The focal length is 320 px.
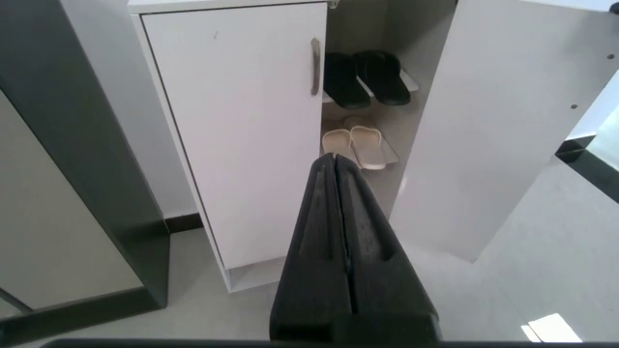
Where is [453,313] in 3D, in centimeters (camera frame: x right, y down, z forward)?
(37.1, 34.8, 81.1)

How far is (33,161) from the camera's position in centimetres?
43.9

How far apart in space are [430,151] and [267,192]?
1.099ft

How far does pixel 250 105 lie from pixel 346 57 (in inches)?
10.22

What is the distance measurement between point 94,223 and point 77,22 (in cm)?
35.7

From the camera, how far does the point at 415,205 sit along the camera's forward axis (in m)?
0.732

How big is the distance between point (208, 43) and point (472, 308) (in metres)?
0.866

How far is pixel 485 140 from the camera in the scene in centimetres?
56.8

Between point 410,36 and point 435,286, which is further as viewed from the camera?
point 435,286

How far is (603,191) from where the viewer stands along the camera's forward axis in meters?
1.115

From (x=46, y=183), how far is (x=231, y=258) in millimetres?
373

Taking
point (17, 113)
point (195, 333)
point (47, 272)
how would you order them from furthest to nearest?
point (195, 333) → point (47, 272) → point (17, 113)

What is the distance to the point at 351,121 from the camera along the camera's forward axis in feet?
2.610

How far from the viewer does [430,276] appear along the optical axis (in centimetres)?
87.5

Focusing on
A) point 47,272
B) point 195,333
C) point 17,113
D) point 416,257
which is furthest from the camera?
point 416,257

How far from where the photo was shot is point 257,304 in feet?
2.664

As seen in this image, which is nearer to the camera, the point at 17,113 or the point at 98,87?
the point at 17,113

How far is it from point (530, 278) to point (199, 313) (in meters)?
0.908

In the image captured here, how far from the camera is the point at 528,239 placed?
970mm

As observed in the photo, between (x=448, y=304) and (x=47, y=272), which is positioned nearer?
(x=47, y=272)

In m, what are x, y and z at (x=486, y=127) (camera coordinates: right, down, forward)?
(0.311, -0.091, 0.553)

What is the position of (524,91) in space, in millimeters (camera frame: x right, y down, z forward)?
(339, -138, 493)

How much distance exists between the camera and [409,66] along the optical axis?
62.2cm
